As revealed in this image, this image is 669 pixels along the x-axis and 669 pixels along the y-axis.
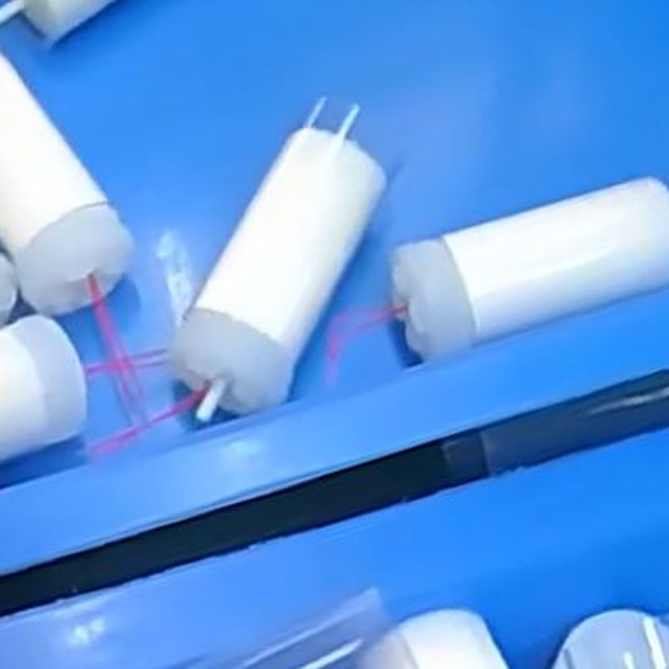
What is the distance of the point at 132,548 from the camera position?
0.633 feet

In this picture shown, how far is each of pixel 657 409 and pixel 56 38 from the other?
0.444ft

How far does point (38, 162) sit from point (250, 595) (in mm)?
101

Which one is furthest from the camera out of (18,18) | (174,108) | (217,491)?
(174,108)

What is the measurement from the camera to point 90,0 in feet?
0.859

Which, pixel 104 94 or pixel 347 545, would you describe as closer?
pixel 347 545

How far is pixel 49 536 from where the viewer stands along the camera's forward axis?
7.60 inches

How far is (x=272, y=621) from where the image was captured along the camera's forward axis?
0.635ft

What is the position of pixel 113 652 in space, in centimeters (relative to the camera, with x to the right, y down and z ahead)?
(-3.1, 4.4, 18.6)

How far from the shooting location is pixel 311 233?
9.14 inches

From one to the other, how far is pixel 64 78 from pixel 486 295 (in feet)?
0.336

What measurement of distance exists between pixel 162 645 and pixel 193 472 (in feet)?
0.083

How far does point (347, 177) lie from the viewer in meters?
0.235

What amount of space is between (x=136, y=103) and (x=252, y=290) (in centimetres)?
7.6

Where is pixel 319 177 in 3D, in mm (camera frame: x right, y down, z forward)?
(-3, -27, 234)

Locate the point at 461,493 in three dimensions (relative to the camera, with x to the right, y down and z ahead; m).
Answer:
(0.019, 0.024, 0.205)

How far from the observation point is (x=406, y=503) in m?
0.202

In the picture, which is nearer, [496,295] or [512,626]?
[512,626]

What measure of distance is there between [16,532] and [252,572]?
35mm

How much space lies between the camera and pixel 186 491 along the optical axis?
19.7cm

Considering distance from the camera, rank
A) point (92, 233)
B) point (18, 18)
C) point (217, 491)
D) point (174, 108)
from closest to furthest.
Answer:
1. point (217, 491)
2. point (92, 233)
3. point (18, 18)
4. point (174, 108)

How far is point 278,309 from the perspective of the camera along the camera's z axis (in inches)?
8.98

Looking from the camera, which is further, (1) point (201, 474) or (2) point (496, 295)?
(2) point (496, 295)
